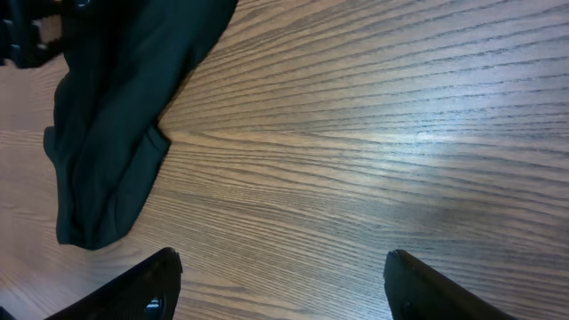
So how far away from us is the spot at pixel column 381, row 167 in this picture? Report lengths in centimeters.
Somewhere near 22.7 centimeters.

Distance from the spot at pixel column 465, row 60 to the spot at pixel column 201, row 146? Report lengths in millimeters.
Roughly 259 millimeters in a straight line.

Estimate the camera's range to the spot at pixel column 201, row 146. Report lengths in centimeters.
It's 32.7 centimeters away.

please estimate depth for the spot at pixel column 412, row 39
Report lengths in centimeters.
Depth: 21.1 centimeters.

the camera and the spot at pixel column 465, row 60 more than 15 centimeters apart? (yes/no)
Yes

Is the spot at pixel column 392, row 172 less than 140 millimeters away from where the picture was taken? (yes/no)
No

